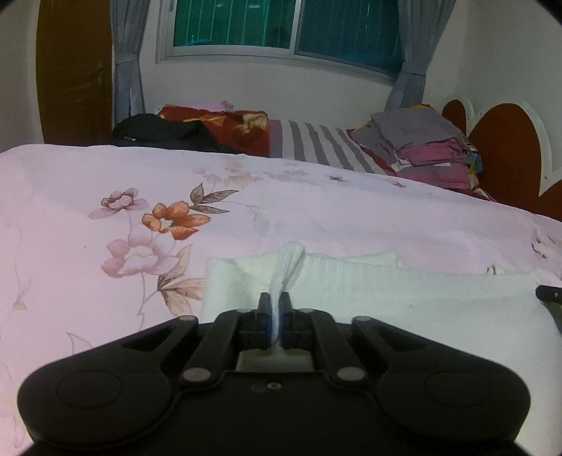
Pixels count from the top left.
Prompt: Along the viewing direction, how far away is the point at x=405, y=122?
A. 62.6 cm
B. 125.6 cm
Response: B

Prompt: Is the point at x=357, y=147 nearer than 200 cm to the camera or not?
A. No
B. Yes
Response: B

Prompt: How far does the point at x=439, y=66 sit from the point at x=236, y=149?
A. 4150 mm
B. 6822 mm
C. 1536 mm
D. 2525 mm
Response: C

